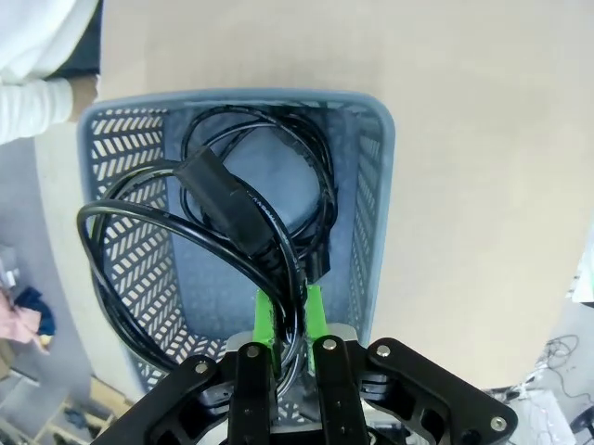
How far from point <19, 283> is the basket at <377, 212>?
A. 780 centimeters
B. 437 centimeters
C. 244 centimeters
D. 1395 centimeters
C.
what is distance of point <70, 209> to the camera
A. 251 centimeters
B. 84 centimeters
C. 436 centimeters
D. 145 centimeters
D.
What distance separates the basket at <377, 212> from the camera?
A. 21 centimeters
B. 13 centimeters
A.
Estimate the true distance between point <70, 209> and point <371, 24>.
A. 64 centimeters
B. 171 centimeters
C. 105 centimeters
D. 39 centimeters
B.
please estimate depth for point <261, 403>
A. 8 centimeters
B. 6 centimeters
A.
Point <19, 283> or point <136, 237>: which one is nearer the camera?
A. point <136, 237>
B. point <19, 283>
A.
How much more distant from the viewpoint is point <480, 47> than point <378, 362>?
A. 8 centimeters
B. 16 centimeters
B.
